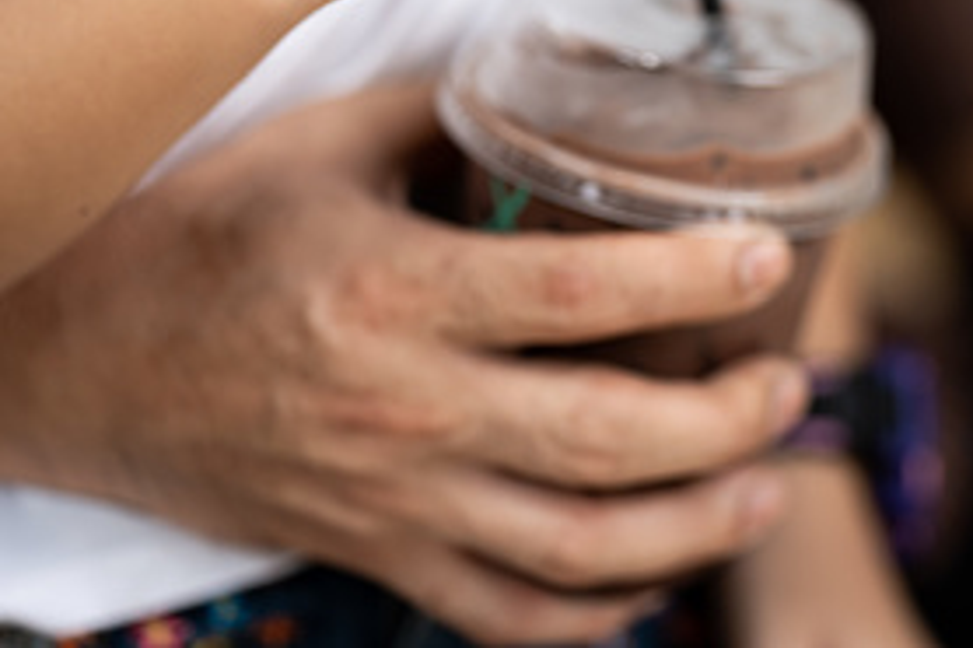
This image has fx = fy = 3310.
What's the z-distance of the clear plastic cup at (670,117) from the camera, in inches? It's roughly 28.7in from the lens.
